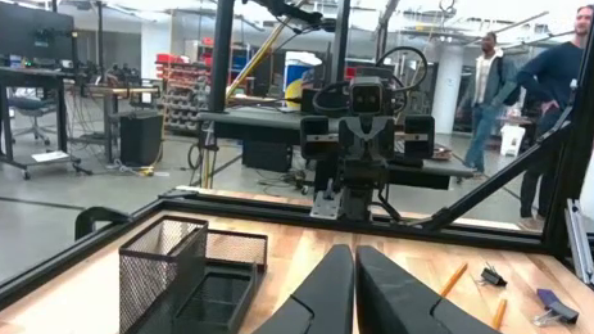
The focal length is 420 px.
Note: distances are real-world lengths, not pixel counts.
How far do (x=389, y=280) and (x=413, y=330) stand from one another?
19mm

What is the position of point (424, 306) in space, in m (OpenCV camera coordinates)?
(0.022, 0.024, 0.069)

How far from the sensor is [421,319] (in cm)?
6.5

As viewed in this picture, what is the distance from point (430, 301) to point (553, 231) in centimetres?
66.6

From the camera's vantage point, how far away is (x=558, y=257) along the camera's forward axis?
2.014 feet

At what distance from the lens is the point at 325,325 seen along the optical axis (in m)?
0.063

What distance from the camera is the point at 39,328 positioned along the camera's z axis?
14.35 inches

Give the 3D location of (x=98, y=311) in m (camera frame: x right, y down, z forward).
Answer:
(-0.190, 0.139, 0.400)

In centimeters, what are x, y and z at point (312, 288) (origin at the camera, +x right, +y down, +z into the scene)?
(0.3, 2.3, 7.7)

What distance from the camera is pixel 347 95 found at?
58.3cm

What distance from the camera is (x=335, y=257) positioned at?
9.5 cm

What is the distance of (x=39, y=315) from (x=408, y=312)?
0.416m

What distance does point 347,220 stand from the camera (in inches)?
25.51

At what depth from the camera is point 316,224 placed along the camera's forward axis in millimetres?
646

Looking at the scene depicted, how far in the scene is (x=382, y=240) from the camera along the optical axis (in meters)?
0.613
